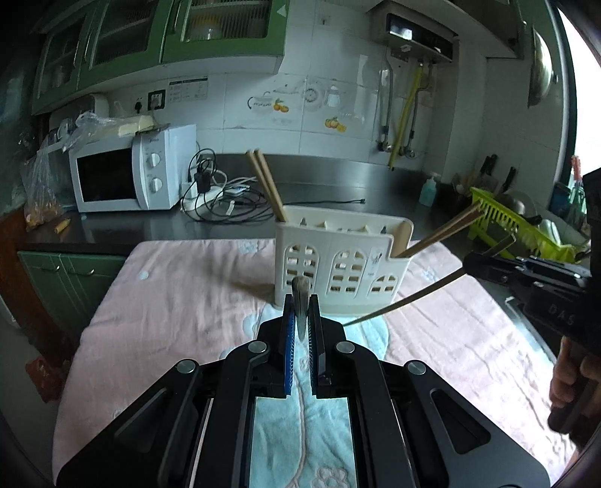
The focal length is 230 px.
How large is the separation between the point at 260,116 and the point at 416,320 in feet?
2.925

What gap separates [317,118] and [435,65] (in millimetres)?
691

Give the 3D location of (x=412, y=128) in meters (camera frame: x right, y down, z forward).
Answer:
(0.521, -0.538, 0.913)

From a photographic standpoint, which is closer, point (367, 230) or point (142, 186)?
point (367, 230)

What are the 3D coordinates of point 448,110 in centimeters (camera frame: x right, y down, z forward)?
(67.7, -61.3, 79.1)

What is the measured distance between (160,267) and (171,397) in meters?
0.398

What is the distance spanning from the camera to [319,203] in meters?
0.791

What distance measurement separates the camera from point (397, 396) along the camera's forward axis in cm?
6.2

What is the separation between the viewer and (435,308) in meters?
0.361

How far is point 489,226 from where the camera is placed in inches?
23.30

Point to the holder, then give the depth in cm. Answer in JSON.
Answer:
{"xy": [338, 263], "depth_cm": 29.2}

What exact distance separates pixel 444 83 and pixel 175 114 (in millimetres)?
1228

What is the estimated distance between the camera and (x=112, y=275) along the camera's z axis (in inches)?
18.91

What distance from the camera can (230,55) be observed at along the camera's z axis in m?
0.462

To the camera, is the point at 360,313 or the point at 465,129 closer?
the point at 360,313

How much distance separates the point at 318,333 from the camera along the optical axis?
8.9 cm

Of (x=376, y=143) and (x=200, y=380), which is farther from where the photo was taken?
(x=376, y=143)

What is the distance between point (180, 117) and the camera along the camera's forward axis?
0.765 m
